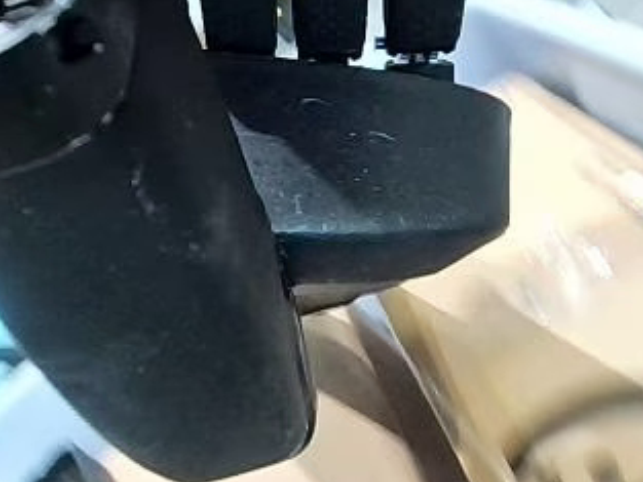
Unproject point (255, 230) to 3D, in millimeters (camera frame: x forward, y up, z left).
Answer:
(71, 1, 8)

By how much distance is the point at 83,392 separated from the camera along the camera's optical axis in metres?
0.074

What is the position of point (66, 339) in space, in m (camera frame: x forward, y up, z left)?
(0.067, -0.011, 0.028)

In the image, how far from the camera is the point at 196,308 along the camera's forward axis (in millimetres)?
67

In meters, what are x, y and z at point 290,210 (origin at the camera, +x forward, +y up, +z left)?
(0.082, 0.004, 0.004)

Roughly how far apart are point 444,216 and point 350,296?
2.4cm

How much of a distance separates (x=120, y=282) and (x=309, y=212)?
1.13 inches

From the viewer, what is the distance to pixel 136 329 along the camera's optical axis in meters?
0.067

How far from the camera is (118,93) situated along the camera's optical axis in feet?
0.167

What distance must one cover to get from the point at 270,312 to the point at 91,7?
0.042 meters

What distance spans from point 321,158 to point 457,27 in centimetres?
5.7

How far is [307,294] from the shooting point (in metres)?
0.093

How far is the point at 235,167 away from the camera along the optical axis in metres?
0.066

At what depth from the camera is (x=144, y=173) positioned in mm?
55

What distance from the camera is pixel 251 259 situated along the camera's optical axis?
0.228 feet

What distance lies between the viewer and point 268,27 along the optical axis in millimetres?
123

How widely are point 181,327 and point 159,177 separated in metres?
0.020
